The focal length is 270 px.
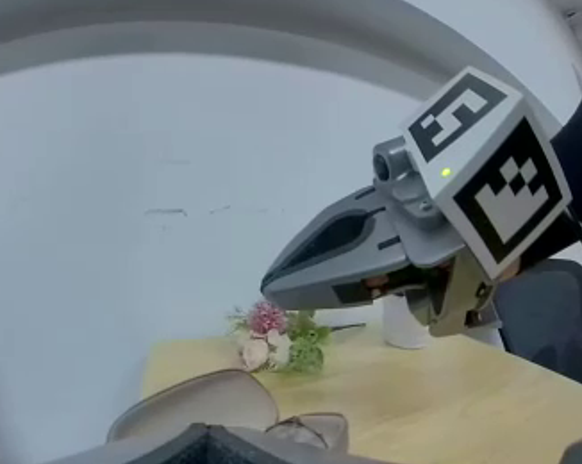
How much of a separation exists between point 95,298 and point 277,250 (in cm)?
37.1

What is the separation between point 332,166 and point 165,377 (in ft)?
1.754

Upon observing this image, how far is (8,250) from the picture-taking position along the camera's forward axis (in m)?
0.323

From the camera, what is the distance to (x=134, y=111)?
1.482 feet

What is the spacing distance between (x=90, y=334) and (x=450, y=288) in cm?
53.5

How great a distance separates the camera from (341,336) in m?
0.498

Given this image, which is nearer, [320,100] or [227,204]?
[227,204]

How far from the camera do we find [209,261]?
1.618ft

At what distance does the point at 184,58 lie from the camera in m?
0.500

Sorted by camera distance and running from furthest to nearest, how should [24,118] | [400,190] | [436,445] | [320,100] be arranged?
[320,100] > [24,118] > [436,445] > [400,190]

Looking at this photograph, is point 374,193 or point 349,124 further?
point 349,124

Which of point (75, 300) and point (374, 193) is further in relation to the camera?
point (75, 300)

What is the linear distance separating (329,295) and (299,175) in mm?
438

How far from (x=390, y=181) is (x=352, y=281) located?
6.8cm

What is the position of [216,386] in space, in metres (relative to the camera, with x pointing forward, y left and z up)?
(0.208, 0.061, -0.138)

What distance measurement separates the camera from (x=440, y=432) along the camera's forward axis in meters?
0.225

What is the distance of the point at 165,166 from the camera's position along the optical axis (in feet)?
1.541

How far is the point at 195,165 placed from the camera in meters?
0.495

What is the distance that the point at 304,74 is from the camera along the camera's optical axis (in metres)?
0.613

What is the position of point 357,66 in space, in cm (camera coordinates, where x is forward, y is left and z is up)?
(68.3, -18.3, 41.4)

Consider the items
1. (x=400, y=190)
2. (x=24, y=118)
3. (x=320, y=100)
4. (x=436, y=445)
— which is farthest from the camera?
(x=320, y=100)

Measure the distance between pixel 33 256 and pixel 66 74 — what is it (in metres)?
0.374

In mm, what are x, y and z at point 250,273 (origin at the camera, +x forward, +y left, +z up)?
(526, 77, -81)
